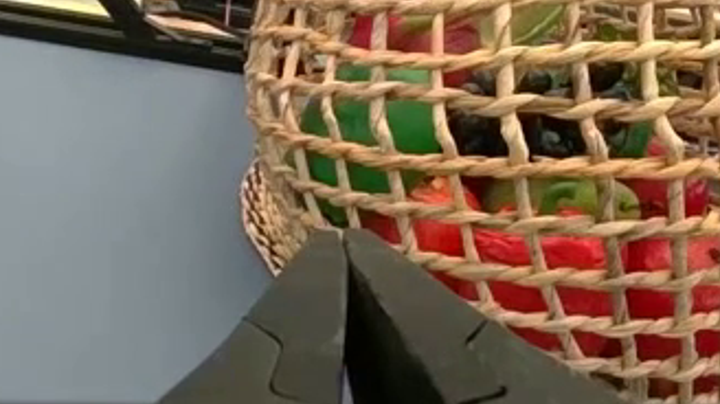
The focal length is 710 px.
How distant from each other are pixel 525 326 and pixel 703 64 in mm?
120

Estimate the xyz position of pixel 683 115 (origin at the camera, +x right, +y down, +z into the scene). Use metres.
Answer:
(0.117, -0.033, 0.274)

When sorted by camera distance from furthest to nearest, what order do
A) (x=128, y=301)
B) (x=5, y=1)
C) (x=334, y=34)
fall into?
(x=5, y=1) > (x=128, y=301) > (x=334, y=34)

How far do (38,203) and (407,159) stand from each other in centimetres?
25.2

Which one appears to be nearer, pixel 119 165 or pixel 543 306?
pixel 543 306

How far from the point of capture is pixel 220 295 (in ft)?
1.253

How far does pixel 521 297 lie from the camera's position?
297 millimetres

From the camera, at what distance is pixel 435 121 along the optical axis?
0.918ft

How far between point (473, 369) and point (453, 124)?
0.744 feet

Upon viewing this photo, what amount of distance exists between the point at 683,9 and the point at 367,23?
12.0 cm

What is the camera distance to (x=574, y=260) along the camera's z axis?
0.288 m

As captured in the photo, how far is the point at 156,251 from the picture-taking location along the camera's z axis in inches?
15.85

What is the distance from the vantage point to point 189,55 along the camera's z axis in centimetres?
70.4

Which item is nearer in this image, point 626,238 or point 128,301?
point 626,238

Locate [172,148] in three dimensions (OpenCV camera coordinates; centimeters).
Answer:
(-14.4, -4.1, 52.8)

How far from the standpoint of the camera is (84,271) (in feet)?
1.213

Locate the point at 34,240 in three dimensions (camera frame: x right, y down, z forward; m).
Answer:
(-0.184, 0.022, 0.384)

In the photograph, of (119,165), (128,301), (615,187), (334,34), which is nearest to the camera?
(615,187)

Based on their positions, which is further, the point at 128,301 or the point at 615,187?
the point at 128,301

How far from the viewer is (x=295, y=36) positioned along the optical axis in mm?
321

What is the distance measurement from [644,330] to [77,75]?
51.3cm

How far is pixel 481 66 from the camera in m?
0.274
